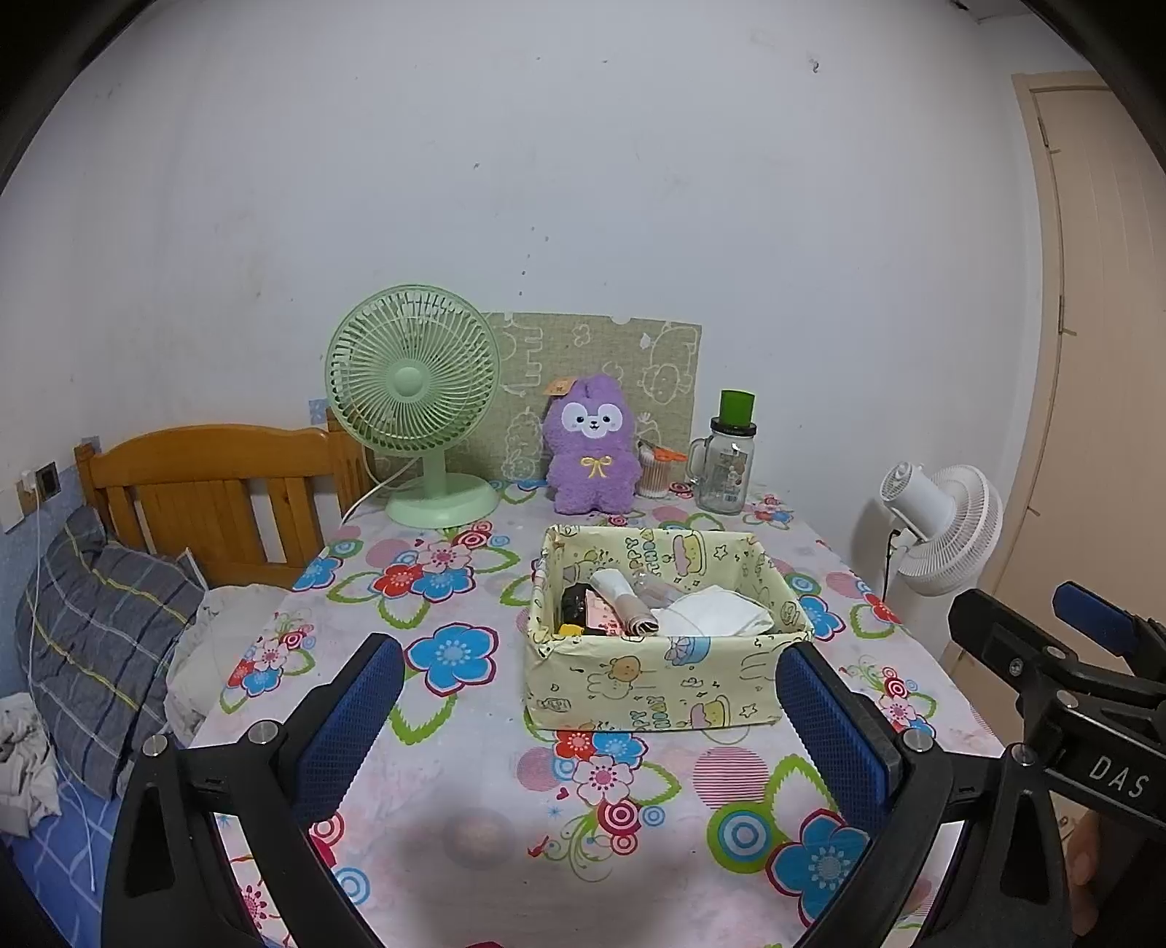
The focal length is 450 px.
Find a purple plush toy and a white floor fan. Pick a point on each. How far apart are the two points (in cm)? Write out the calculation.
Purple plush toy: at (589, 426), depth: about 64.7 cm
White floor fan: at (949, 511), depth: about 66.3 cm
Offset across the image: about 71.2 cm
Depth offset = 66.3 - 64.7 = 1.6 cm
Distance = sqrt(offset across the image^2 + depth offset^2) = sqrt(71.2^2 + 1.6^2) = 71.2 cm
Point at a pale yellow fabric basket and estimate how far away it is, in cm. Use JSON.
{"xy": [584, 682], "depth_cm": 27.3}
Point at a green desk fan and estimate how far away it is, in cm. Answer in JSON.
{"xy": [410, 370], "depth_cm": 45.8}
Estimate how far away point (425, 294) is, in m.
0.441
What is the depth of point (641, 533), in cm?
39.8
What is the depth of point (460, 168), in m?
0.540
